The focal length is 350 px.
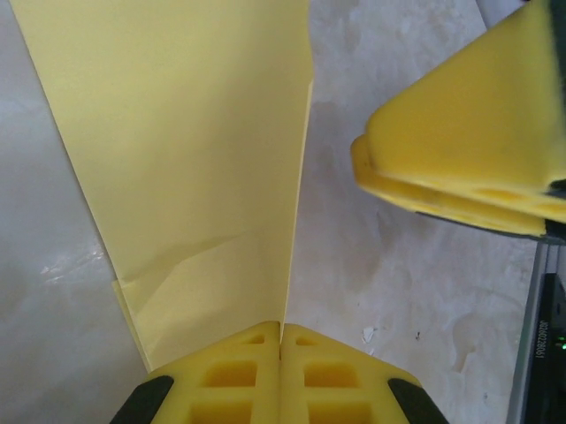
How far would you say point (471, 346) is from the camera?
222 millimetres

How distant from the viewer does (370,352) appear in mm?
156

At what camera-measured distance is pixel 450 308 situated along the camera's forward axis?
8.41 inches

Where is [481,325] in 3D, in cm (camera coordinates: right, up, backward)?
(14.2, -7.7, -23.9)

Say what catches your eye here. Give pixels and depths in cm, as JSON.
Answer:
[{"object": "paper", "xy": [195, 177], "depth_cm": 11.5}]

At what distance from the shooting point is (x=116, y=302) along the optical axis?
3.65 inches

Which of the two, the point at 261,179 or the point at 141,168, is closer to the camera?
the point at 141,168

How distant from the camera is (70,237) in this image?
8.9cm

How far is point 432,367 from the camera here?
18.7 centimetres

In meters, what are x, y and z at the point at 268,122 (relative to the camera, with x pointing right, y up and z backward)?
(-0.004, 0.038, -0.142)

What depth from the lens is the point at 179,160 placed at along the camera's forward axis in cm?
11.2

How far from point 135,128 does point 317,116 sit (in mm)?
89

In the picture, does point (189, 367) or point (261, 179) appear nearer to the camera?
point (189, 367)

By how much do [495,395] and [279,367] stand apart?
23.8 centimetres

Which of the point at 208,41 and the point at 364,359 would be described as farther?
the point at 208,41

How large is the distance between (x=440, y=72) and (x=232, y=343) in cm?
7.2

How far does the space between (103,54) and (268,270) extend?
8.7 centimetres

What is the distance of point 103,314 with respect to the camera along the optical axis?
90mm
